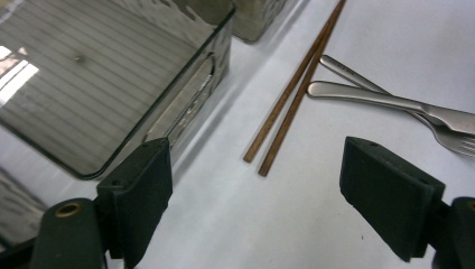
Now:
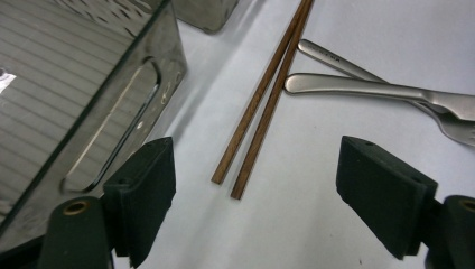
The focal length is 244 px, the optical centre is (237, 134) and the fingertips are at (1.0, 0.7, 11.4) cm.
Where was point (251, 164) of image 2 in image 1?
[277, 148]
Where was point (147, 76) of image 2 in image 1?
[206, 68]
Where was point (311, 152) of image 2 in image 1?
[326, 145]
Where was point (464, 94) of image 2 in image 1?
[456, 110]
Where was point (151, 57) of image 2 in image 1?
[213, 54]
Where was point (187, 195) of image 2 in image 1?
[222, 169]
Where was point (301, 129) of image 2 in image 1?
[319, 126]
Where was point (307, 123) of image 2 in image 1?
[324, 122]
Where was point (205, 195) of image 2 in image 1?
[237, 170]
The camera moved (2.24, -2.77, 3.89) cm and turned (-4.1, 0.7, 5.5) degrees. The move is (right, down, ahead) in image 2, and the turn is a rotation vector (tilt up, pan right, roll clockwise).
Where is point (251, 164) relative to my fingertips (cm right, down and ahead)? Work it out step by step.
Match in image 1: (277, 148)
Lens distortion: small
Corrected for the turn = (277, 148) rotated by (4.1, -0.7, -5.5) degrees = (274, 127)
Disparity in y = 127 − 164 = -37 px
Pixels from centre = 127 − 134 = -7 px
Depth = (focal length × move down − pixels from centre × move ahead) / disparity = (244 × (-2.77) − (-7) × 3.89) / (-37) = (-675.88 − (-27.23)) / (-37) = -648.65 / (-37) = 17.5 cm
Right of the camera = (x − centre x) × depth / focal length = (251 − 237) × 17.5 / 244 = 1.0 cm
Down from the camera = (y − centre y) × depth / focal length = (164 − 134) × 17.5 / 244 = 2.2 cm
Offset = (right, down, depth) − fingertips = (1.0, 2.2, 17.5) − (1.0, 0.7, 11.4) = (0.0, 1.5, 6.1) cm
Would closing now pinch that exact spot? no
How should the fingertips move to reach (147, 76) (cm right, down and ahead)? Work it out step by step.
Match in image 1: (206, 68)
Lens distortion: small
Corrected for the turn = (206, 68) rotated by (4.1, -0.7, -5.5) degrees = (195, 52)
Disparity in x = 195 − 147 = 48 px
Pixels from centre = 195 − 237 = -42 px
Depth = (focal length × move right − pixels from centre × move ahead) / disparity = (244 × 2.24 − (-42) × 3.89) / 48 = (546.56 − (-163.38)) / 48 = 709.94 / 48 = 14.8 cm
Right of the camera = (x − centre x) × depth / focal length = (147 − 237) × 14.8 / 244 = -5.5 cm
Down from the camera = (y − centre y) × depth / focal length = (76 − 134) × 14.8 / 244 = -3.5 cm
Offset = (right, down, depth) − fingertips = (-5.5, -3.5, 14.8) − (1.0, 0.7, 11.4) = (-6.5, -4.2, 3.4) cm
Would closing now pinch that exact spot? no
